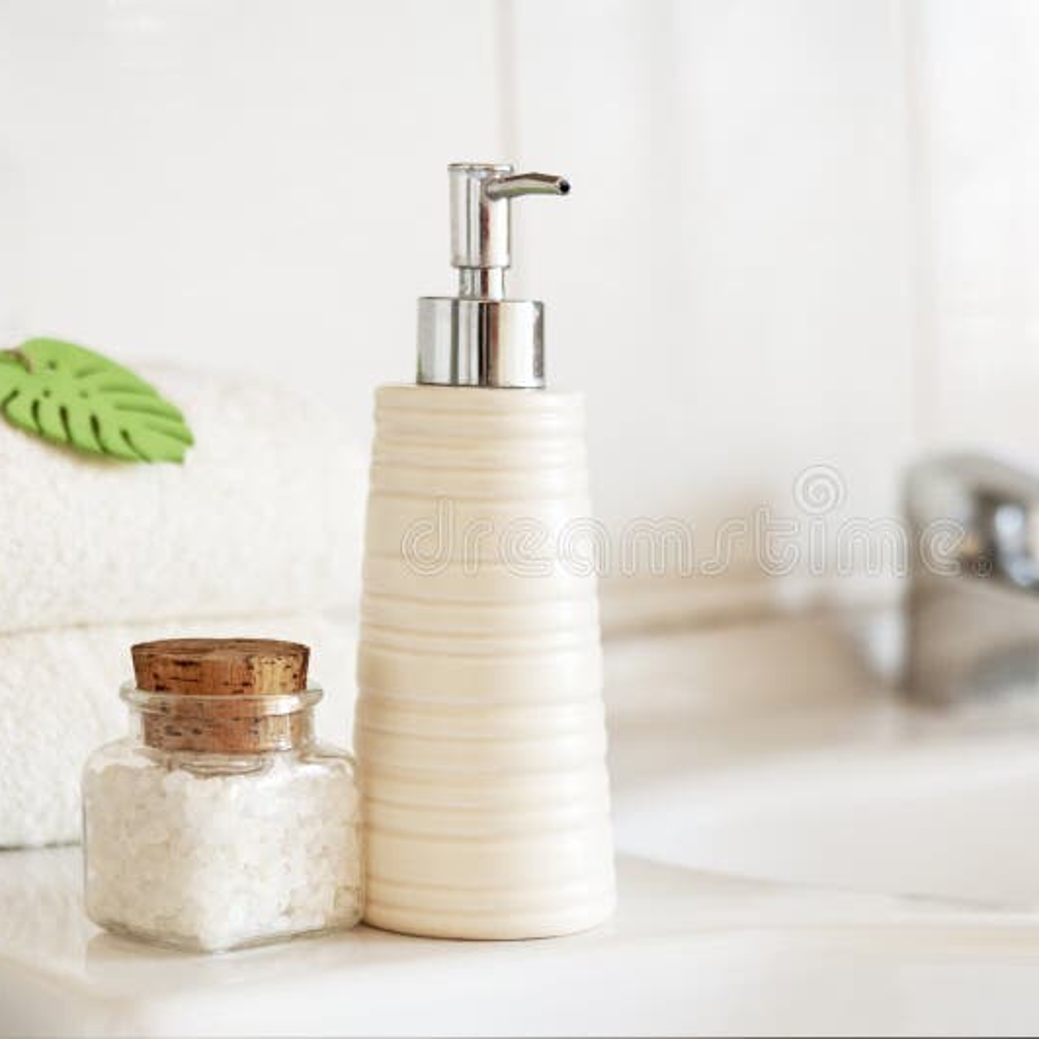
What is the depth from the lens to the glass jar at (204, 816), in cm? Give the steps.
Edges: (81, 816), (361, 816)
True span across the view ≈ 7.2 cm
Apparent span = 361 - 81 = 280 px
Focal length ≈ 3610 px
Distance = focal length * true span / apparent span = 3610 * 7.2 / 280 = 92.8 cm
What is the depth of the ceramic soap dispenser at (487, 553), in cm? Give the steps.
Edges: (453, 163), (497, 943)
True span across the view ≈ 20.5 cm
Apparent span = sqrt((497 - 453)^2 + (943 - 163)^2) = 781 px
Distance = focal length * true span / apparent span = 3610 * 20.5 / 781 = 94.8 cm
